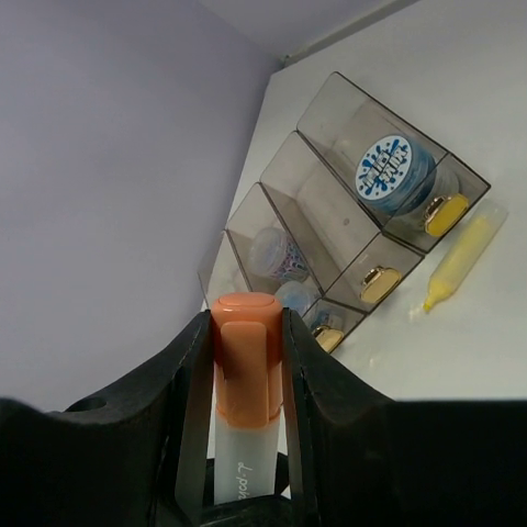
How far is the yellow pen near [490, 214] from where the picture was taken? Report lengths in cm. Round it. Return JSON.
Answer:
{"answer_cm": 34}
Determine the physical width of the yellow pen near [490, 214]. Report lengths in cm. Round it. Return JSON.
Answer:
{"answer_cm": 2}
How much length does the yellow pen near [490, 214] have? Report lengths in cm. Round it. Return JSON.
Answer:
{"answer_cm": 10}
